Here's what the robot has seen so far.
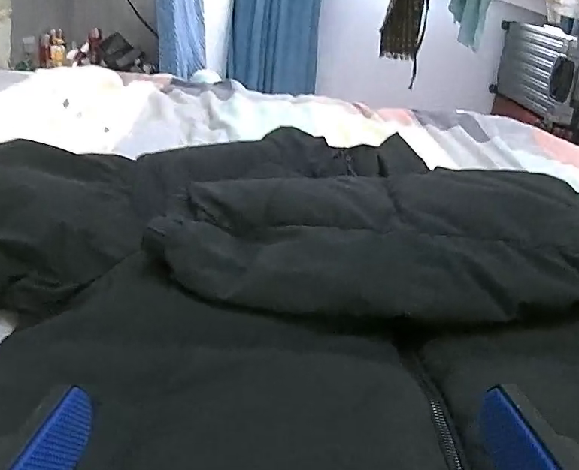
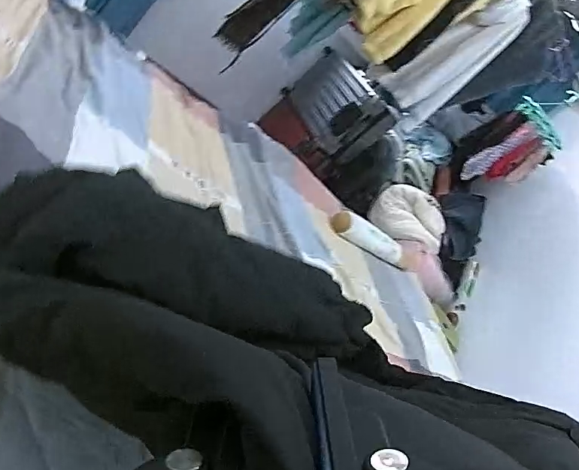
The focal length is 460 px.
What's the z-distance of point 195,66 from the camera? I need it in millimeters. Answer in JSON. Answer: {"value_mm": 2434}
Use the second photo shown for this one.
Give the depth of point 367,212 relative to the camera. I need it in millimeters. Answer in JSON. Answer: {"value_mm": 2480}
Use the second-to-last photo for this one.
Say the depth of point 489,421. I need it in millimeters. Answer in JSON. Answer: {"value_mm": 102}
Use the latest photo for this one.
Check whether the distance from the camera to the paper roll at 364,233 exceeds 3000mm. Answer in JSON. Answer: {"value": false}
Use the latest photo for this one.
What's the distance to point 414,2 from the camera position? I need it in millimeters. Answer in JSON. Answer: {"value_mm": 1405}
